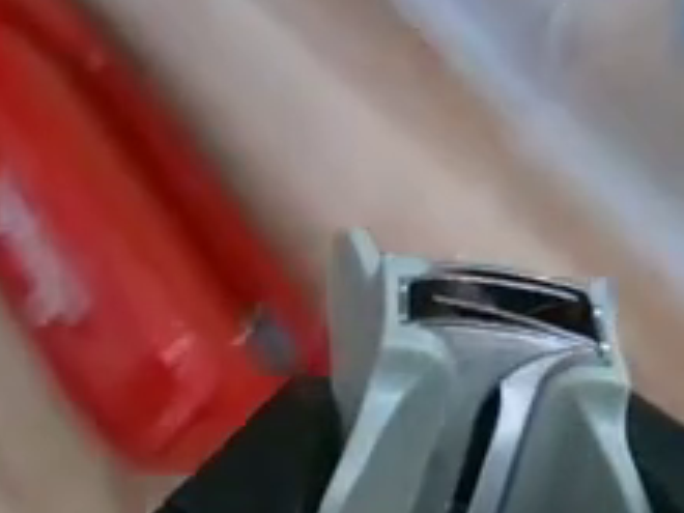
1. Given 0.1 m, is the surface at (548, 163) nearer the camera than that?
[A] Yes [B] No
B
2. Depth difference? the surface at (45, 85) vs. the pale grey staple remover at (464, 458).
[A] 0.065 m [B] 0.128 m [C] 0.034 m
B
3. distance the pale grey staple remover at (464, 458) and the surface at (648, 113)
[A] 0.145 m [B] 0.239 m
A
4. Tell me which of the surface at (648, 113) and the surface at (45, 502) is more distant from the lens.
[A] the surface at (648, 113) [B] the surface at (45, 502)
B
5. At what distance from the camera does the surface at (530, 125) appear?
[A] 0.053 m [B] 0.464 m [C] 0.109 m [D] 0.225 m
D
